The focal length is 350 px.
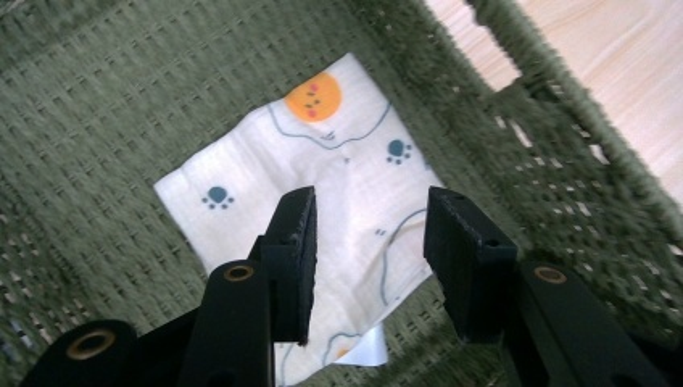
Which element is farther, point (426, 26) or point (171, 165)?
point (171, 165)

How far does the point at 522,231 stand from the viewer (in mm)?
231

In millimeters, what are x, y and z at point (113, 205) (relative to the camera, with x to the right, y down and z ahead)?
(-149, 8, 226)

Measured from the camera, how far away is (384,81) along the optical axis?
0.23 m

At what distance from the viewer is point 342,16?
23.6 centimetres

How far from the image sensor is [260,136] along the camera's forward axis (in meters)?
0.21

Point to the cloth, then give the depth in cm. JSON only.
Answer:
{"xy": [322, 186], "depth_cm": 21.3}

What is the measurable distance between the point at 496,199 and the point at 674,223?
11.2 centimetres

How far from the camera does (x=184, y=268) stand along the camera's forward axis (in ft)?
0.74

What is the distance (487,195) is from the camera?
0.23 metres

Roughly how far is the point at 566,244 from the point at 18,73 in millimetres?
357

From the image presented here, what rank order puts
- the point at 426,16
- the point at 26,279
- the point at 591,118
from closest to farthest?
the point at 591,118
the point at 426,16
the point at 26,279

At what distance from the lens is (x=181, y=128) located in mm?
231

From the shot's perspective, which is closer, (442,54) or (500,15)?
(500,15)

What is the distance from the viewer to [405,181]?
0.22 metres

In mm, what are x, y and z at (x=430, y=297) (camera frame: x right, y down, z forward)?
(58, 67, 226)

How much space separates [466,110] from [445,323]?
0.13 m

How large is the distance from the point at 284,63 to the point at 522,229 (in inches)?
7.60
